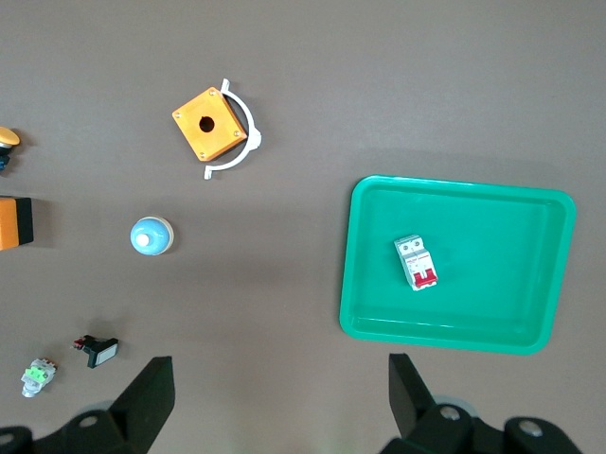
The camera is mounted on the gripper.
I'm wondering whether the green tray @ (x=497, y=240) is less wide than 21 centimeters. no
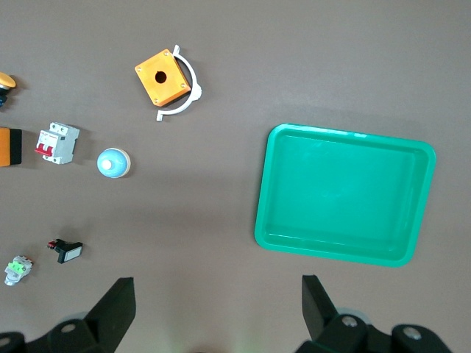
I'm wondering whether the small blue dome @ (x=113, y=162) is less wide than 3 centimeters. no
